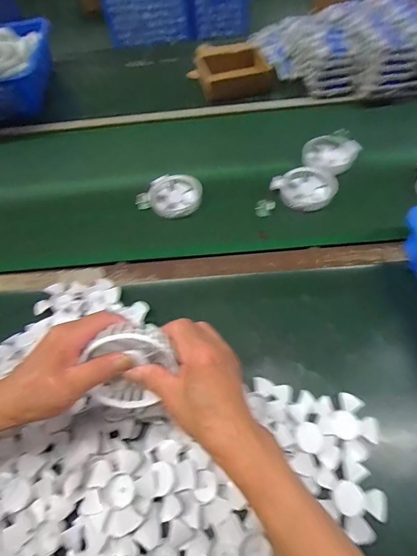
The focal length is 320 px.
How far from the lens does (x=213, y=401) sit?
269mm

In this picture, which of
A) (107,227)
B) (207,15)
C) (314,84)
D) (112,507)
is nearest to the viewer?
(112,507)

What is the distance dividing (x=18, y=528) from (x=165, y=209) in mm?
468

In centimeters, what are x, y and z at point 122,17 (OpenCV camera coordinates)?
(-61.5, -187.5, 220.2)

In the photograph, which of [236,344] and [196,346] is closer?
[196,346]

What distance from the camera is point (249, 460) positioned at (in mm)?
264

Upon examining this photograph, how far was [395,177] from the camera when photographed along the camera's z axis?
0.607 m

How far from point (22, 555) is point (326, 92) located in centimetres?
93.4

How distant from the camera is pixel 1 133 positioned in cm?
75.5

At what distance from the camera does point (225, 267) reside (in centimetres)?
53.1

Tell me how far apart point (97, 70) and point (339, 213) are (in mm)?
777

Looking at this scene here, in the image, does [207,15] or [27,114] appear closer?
[27,114]

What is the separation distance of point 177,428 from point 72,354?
187 millimetres

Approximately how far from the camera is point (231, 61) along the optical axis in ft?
2.616

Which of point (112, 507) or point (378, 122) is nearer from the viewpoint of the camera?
point (112, 507)

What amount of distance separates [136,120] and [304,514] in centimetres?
78.0

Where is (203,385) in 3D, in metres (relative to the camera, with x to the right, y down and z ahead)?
(-0.004, 0.088, 0.272)

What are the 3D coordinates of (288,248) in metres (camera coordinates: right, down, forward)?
(0.137, -0.051, 0.545)

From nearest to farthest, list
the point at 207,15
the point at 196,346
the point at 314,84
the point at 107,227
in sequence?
1. the point at 196,346
2. the point at 107,227
3. the point at 314,84
4. the point at 207,15

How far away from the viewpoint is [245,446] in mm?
265

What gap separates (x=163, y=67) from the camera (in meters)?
0.899

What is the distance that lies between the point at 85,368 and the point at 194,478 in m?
0.183

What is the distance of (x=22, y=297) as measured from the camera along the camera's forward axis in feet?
1.656
